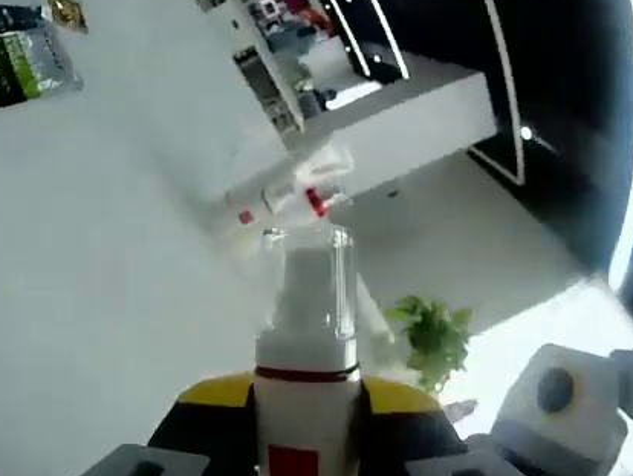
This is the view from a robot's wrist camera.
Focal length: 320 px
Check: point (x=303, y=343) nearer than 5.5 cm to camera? No
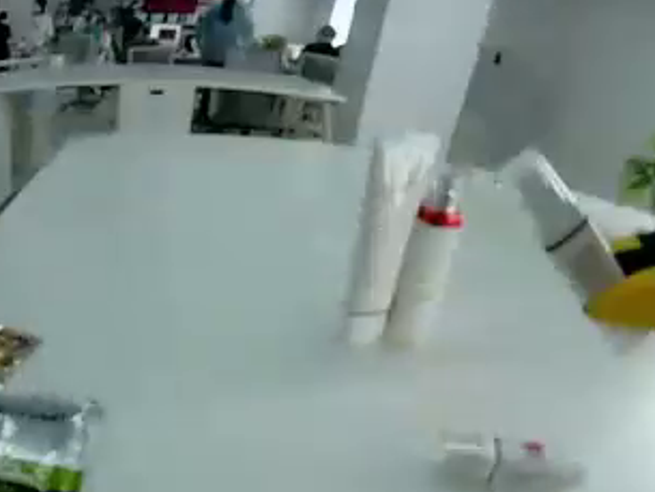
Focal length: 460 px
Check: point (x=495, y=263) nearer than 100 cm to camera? Yes
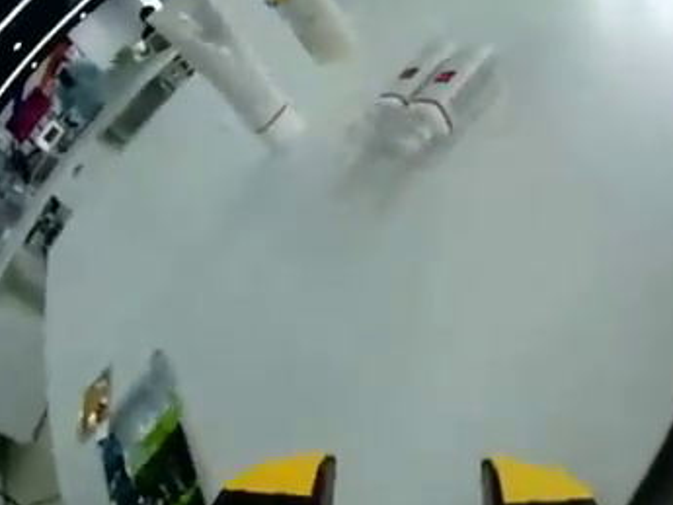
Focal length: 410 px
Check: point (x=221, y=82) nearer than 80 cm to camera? Yes
